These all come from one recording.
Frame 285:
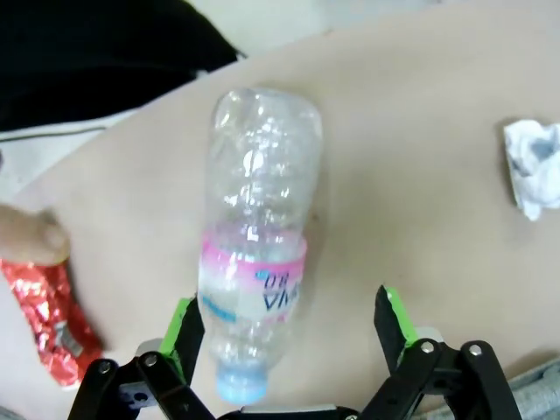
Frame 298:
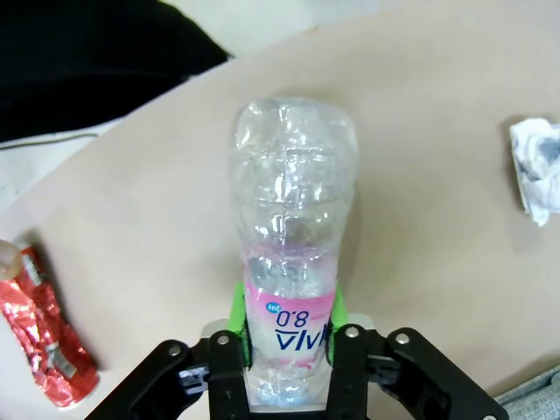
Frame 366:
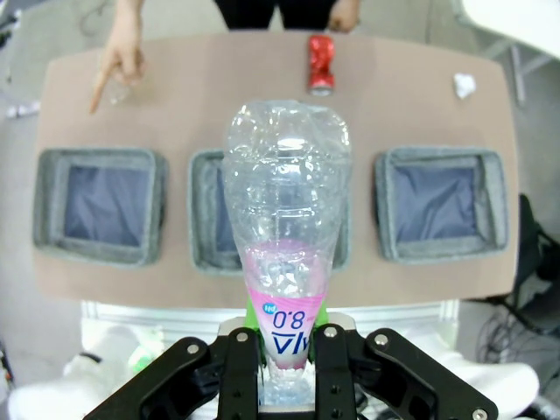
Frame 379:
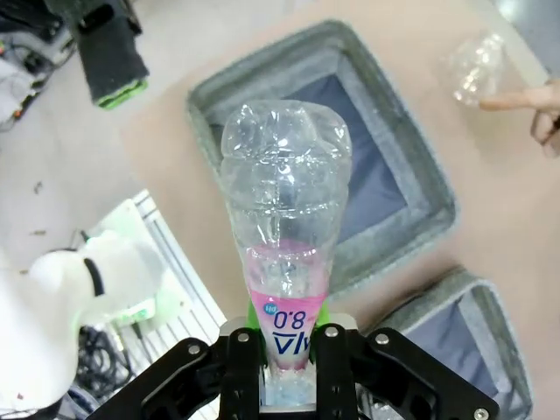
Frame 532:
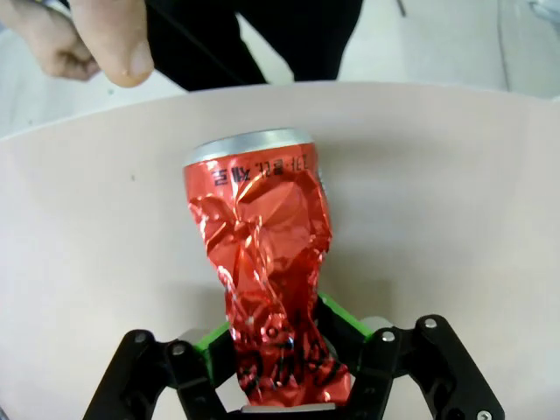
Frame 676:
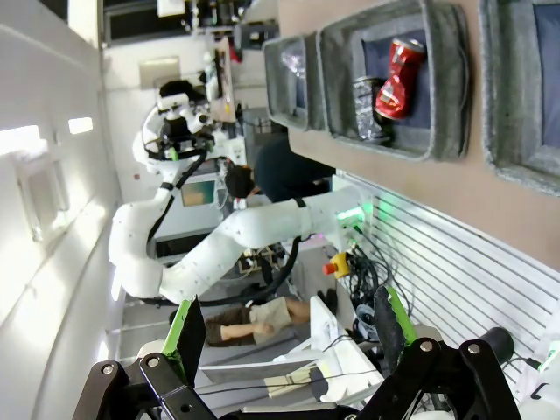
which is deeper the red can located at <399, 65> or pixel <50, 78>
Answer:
Of the red can located at <399, 65> and pixel <50, 78>, the more remote from the camera is pixel <50, 78>.
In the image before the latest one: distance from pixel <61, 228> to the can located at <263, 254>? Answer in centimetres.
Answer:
Pixel <61, 228> and the can located at <263, 254> sit about 16.2 cm from each other.
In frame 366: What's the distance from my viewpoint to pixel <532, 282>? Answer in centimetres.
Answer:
Seen from the camera, pixel <532, 282> lies at a depth of 141.8 cm.
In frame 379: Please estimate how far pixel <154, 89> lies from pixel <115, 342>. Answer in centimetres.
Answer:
Pixel <154, 89> and pixel <115, 342> sit about 122.2 cm from each other.
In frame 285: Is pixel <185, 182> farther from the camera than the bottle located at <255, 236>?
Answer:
Yes
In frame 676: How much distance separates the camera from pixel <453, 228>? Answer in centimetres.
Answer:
Looking through the camera, pixel <453, 228> is about 61.0 cm away.
